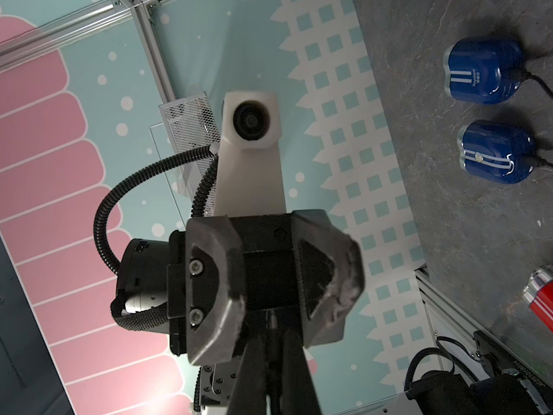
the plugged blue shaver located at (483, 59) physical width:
0.06 m
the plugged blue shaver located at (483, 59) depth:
0.26 m
